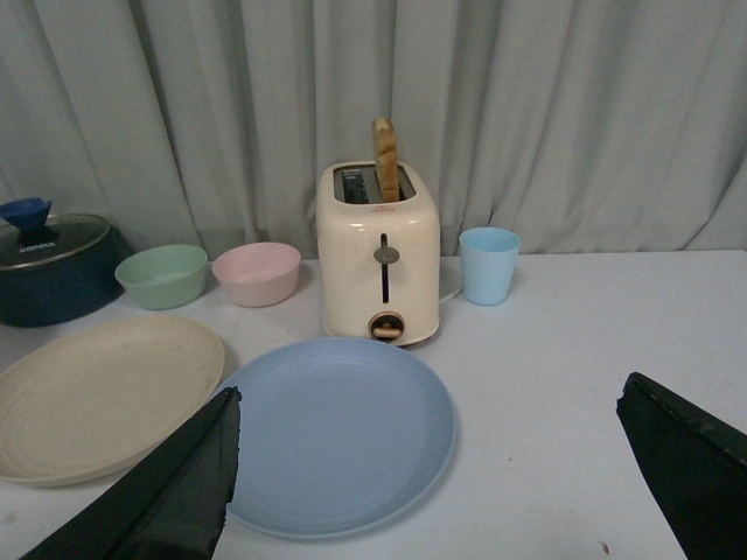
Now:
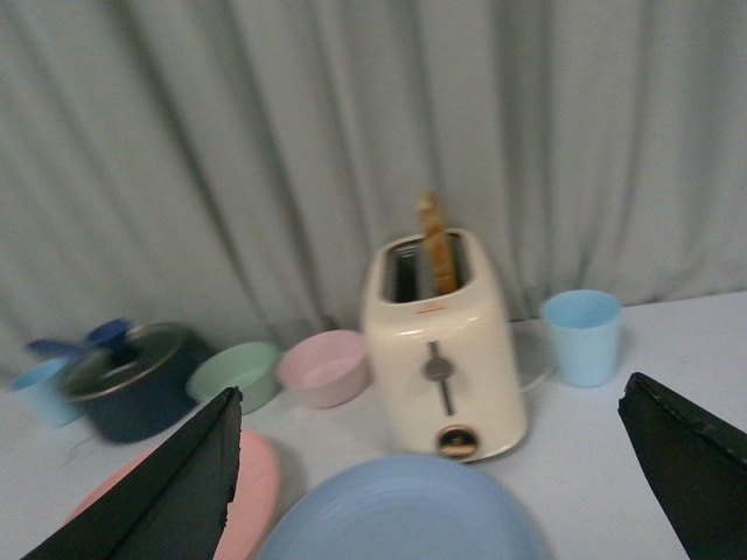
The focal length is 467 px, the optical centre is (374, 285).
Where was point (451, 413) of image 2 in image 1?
[386, 300]
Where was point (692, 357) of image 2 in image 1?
[562, 291]
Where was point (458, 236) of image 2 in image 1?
[399, 166]
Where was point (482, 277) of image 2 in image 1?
[423, 194]
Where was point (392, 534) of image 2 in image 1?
[326, 397]
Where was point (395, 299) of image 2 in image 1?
[346, 202]
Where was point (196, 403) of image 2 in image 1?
[116, 297]
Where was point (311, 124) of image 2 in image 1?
[284, 35]
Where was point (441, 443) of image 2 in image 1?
[373, 327]
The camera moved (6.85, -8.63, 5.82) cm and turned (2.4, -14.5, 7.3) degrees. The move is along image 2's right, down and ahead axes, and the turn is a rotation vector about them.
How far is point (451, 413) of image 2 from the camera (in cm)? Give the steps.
Match in image 1: (386, 300)
Lens distortion: small
Corrected for the turn = (386, 300) rotated by (-2.4, 14.5, -7.3) degrees = (511, 311)
Shift in y = 311 − 413 = -102 px
Pixels from centre = 311 − 285 = 26 px
Depth = (focal length × move down − pixels from centre × move ahead) / shift = (467 × (-8.63) − 26 × 5.82) / (-102) = (-4030.21 − 151.32) / (-102) = -4181.53 / (-102) = 41.0 cm
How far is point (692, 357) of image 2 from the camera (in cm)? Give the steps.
Match in image 1: (562, 291)
Lens distortion: small
Corrected for the turn = (562, 291) rotated by (-2.4, 14.5, -7.3) degrees = (719, 277)
Shift in y = 277 − 357 = -80 px
Pixels from centre = 277 − 285 = -8 px
Depth = (focal length × move down − pixels from centre × move ahead) / shift = (467 × (-8.63) − (-8) × 5.82) / (-80) = (-4030.21 − (-46.56)) / (-80) = -3983.65 / (-80) = 49.8 cm
